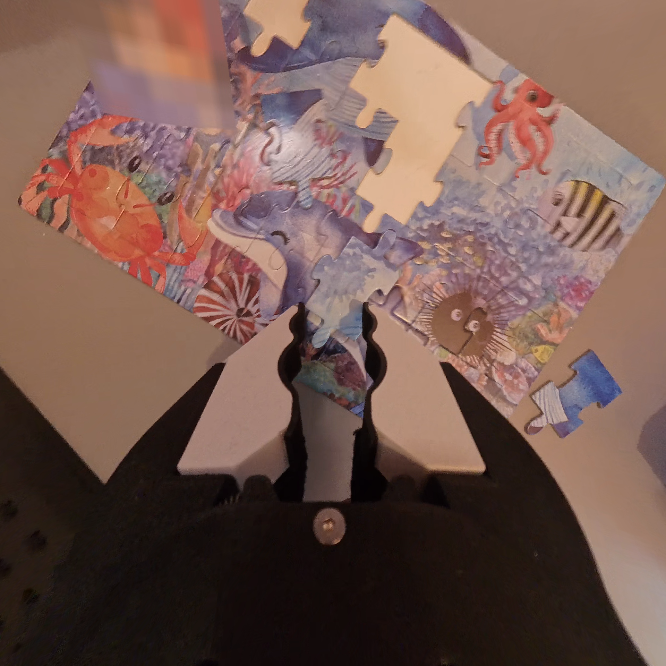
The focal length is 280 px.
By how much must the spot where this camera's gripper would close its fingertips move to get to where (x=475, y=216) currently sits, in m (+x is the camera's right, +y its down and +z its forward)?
(0.083, -0.053, 0.011)

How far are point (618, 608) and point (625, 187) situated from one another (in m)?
0.267

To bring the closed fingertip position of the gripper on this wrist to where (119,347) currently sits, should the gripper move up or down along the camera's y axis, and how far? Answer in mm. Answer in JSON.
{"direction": "down", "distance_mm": 23}

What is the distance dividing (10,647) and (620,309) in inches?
15.43

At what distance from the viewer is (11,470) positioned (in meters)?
0.147

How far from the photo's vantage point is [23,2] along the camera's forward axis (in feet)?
0.486

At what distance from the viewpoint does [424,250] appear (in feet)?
0.537

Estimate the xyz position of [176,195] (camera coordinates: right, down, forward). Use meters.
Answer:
(-0.089, -0.078, 0.158)

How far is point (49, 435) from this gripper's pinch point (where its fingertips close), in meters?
0.180

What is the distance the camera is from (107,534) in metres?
0.051

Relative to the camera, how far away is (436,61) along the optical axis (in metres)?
0.157

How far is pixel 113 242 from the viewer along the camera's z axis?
158 mm

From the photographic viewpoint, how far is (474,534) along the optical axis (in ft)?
0.159

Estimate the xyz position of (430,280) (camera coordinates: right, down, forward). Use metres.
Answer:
(0.057, -0.031, 0.165)

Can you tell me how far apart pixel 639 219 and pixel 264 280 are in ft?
0.737

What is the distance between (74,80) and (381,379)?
0.743ft

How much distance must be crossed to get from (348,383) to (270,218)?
0.106 meters

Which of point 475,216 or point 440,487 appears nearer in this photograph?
point 440,487

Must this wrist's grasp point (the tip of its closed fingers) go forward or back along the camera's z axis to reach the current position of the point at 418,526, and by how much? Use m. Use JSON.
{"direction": "back", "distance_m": 0.103}

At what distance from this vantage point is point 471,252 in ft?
0.539

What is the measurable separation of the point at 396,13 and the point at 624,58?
13.3 centimetres

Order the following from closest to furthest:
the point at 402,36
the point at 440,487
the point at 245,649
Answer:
1. the point at 245,649
2. the point at 440,487
3. the point at 402,36

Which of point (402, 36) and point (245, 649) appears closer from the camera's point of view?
point (245, 649)

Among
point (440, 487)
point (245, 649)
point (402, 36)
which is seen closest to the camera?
point (245, 649)

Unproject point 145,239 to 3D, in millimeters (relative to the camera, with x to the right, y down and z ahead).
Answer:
(-106, -53, 158)

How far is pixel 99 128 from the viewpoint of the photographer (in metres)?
0.154

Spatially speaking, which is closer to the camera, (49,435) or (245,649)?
(245,649)
